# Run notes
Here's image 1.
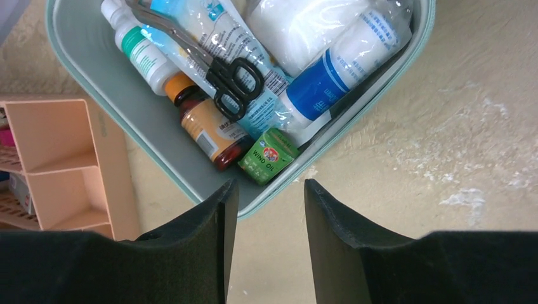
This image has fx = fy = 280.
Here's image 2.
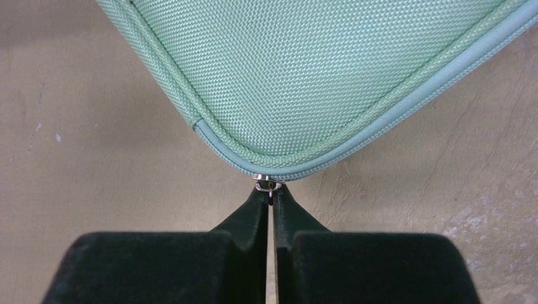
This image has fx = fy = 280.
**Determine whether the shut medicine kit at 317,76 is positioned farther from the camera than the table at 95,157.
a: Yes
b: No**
b

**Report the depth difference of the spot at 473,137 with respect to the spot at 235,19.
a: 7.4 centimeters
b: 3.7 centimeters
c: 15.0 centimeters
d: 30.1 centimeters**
a

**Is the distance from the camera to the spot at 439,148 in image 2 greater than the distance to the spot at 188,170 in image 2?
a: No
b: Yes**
a

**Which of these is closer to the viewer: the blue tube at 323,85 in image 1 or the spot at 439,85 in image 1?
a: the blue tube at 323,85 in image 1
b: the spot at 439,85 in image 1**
a

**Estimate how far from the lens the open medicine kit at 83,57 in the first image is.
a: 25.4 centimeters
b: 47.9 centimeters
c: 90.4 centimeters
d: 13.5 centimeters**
a

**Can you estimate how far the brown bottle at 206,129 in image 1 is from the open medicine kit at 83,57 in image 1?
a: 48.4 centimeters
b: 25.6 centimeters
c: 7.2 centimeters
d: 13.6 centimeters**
d

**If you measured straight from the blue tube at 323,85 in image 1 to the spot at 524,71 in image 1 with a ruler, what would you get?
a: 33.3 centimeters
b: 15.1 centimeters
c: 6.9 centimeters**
b

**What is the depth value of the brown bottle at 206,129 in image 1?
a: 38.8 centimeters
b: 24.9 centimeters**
b

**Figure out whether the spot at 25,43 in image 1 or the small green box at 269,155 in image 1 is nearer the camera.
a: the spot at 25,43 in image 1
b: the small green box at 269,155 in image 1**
b

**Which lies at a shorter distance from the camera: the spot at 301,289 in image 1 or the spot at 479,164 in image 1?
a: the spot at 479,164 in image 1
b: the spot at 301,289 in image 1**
a

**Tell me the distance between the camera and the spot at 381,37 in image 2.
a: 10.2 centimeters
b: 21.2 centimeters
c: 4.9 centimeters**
a

